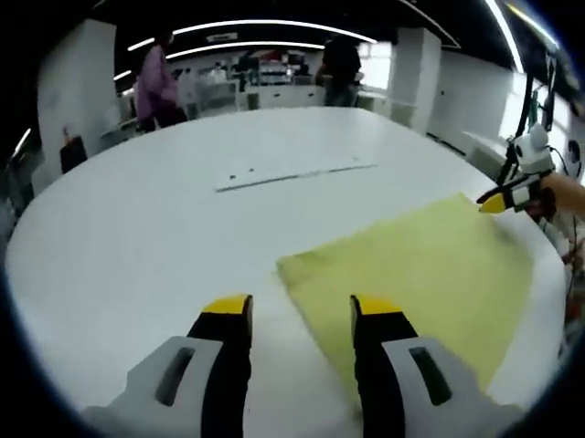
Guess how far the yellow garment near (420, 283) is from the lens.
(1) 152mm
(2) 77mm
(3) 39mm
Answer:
(1) 152mm
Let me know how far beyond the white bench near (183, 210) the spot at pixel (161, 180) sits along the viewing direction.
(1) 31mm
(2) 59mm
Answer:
(2) 59mm
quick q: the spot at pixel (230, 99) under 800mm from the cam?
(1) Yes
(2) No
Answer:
(2) No
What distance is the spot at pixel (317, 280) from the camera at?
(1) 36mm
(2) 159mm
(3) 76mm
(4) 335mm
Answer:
(2) 159mm
